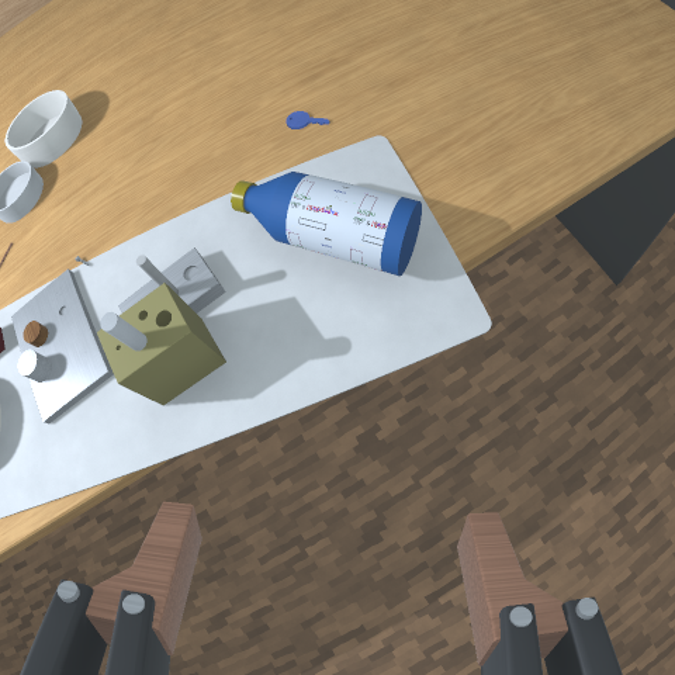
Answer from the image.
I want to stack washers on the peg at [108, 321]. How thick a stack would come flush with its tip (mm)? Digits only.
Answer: 44
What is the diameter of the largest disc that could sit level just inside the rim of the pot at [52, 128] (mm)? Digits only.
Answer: 103
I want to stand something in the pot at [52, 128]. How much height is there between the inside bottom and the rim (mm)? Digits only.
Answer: 44
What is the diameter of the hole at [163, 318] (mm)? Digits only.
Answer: 14
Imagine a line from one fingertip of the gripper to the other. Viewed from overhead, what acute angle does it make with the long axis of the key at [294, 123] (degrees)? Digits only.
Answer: 5
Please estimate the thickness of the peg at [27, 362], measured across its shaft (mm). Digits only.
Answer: 28
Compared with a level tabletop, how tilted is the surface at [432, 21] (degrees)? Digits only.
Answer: 0
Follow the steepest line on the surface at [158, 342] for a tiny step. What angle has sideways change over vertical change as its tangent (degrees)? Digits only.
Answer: 89
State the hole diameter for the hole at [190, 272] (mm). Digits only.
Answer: 16
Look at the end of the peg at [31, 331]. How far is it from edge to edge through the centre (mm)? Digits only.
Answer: 25
